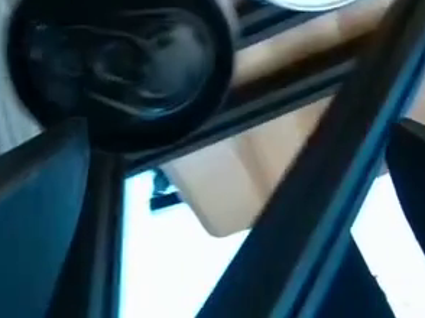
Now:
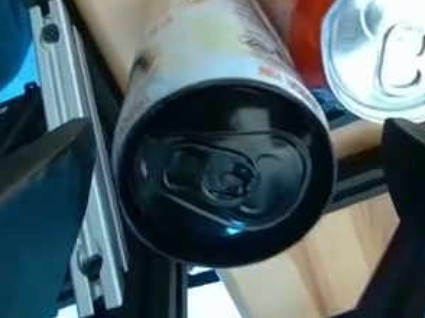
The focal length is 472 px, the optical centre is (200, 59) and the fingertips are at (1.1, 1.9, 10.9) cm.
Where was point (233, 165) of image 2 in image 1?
[128, 48]
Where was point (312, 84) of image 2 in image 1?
out of view
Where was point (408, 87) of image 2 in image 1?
out of view
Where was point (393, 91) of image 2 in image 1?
out of view
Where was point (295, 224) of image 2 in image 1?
[200, 106]
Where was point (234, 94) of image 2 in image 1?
out of view
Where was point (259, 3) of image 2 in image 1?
out of view
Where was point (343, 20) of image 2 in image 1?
out of view
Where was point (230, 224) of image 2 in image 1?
[134, 110]
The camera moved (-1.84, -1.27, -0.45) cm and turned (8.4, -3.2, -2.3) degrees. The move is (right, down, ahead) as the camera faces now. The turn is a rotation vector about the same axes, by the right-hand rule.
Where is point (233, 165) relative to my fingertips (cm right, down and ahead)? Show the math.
Same point in image 1: (128, 48)
Lens distortion: small
Without the rotation = (128, 48) rotated by (-8.4, 3.2, 2.3) degrees = (154, 115)
Parallax in x = 154 - 233 = -79 px
Pixels from centre = 154 - 200 = -46 px
Depth = (focal length * move right - pixels from centre * move ahead) / parallax = (472 * (-1.84) - (-46) * (-0.45)) / (-79) = (-868.48 - 20.7) / (-79) = -889.18 / (-79) = 11.3 cm
Right of the camera = (x - centre x) * depth / focal length = (233 - 200) * 11.3 / 472 = 0.8 cm
Down from the camera = (y - centre y) * depth / focal length = (165 - 59) * 11.3 / 472 = 2.5 cm
From the fingertips = (right, down, depth) - fingertips = (0.8, 2.5, 11.3) - (1.1, 1.9, 10.9) = (-0.3, 0.6, 0.4) cm
Between the fingers? yes
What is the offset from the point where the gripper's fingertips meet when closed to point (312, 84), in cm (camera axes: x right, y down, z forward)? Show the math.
Same point in image 1: out of view, so can't triangulate
Estimated depth ~ 15.1 cm
Right of the camera = (x - centre x) * depth / focal length = (312 - 200) * 15.1 / 472 = 3.6 cm
Down from the camera = (y - centre y) * depth / focal length = (84 - 59) * 15.1 / 472 = 0.8 cm
From the fingertips = (right, down, depth) - fingertips = (3.6, 0.8, 15.1) - (1.1, 1.9, 10.9) = (2.5, -1.1, 4.2) cm
Between the fingers? no
